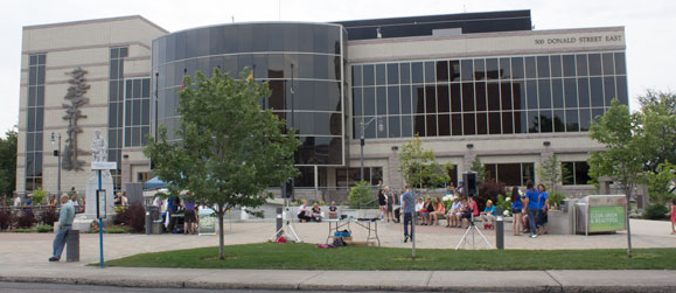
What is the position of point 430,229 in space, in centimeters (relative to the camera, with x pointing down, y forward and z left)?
(318, 2275, -354)

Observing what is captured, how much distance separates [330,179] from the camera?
4760 cm

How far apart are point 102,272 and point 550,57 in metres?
41.6

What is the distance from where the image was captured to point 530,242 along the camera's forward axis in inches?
677

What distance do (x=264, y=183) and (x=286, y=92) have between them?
32.2 metres

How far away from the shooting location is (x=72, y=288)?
11226mm

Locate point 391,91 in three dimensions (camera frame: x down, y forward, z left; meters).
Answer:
(-4.48, 48.43, -4.38)

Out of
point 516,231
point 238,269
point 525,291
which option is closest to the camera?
point 525,291

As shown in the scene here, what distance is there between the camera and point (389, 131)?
1894 inches

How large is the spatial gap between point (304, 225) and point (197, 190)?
556 inches

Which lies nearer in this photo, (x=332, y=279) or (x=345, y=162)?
(x=332, y=279)

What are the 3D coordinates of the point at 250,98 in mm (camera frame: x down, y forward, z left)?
(-1165, 14446, 2132)

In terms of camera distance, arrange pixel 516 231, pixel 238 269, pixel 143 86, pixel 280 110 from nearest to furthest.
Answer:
pixel 238 269
pixel 516 231
pixel 280 110
pixel 143 86

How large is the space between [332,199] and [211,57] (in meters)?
14.6

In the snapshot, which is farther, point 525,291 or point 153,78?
point 153,78

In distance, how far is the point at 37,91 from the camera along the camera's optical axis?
5984 centimetres

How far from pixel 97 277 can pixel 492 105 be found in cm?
3944

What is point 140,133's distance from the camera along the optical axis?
53923 mm

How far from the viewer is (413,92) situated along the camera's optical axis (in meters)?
48.0

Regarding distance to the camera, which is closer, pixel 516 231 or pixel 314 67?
pixel 516 231

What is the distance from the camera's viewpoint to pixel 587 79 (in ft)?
151

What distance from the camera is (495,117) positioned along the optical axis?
154ft

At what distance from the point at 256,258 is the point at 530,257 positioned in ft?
20.6
